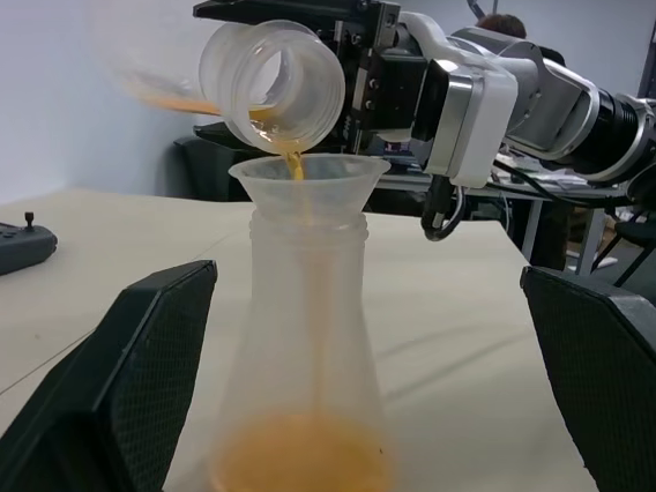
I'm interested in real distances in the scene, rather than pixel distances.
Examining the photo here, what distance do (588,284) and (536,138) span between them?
0.234 m

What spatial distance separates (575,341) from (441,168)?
14.5 cm

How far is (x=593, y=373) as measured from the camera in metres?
0.073

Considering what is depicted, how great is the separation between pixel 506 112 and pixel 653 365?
0.158 meters

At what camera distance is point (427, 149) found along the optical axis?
209mm

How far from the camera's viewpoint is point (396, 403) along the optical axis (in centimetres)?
26.8

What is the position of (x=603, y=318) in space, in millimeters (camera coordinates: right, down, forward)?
(44, 12, 71)

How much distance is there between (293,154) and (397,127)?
51mm

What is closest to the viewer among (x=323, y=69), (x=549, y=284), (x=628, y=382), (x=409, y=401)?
(x=628, y=382)

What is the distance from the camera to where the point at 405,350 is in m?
0.330

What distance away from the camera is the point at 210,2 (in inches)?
6.60

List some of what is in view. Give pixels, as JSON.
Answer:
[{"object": "funnel", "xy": [307, 177]}]

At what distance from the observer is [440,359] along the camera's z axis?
0.320 m

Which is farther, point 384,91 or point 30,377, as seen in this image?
point 30,377

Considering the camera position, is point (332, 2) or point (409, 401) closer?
point (332, 2)

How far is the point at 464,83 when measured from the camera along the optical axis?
18.5 centimetres

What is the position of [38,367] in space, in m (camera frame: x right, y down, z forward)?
(-0.190, 0.080, 0.300)

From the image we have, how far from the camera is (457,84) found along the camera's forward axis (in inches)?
7.28
